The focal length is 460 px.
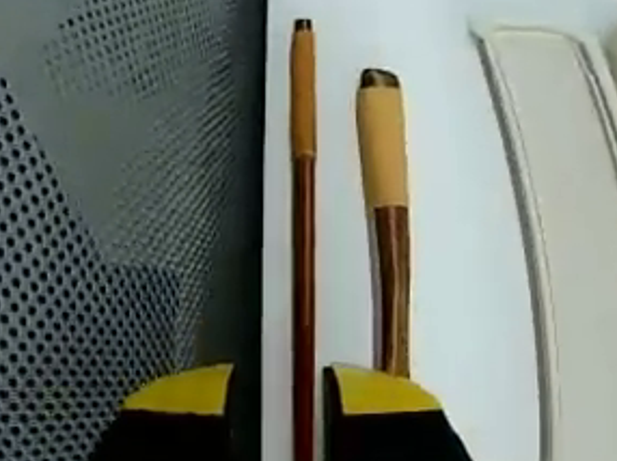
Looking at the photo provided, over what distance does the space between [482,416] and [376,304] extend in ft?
0.18

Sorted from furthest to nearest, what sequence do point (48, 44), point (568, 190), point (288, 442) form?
point (568, 190), point (288, 442), point (48, 44)

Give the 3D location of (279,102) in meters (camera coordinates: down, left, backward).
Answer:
(-0.048, 0.011, -0.166)

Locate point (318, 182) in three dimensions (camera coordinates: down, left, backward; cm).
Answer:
(-1.7, -0.3, -15.8)

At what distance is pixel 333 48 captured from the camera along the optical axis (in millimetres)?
174

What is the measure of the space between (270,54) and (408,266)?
0.10 metres

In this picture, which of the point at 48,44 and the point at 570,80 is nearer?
the point at 48,44

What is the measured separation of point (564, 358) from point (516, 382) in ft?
0.07

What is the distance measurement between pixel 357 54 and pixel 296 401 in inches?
5.17

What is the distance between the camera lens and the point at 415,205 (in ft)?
0.51

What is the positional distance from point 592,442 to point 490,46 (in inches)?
6.54

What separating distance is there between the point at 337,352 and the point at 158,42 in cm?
11.3

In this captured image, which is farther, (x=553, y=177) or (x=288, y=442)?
(x=553, y=177)

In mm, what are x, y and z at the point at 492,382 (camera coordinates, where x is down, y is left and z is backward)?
(53, -62, -140)

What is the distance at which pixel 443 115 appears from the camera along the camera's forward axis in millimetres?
166

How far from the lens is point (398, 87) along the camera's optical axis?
0.539 feet

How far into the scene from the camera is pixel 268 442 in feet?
0.44

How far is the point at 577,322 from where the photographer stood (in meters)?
0.14

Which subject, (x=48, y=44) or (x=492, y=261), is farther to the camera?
(x=492, y=261)

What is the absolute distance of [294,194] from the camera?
0.514 ft

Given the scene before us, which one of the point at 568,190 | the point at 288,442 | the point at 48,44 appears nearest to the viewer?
the point at 48,44

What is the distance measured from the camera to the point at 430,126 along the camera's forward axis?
164mm

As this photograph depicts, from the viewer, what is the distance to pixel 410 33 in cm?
17.7
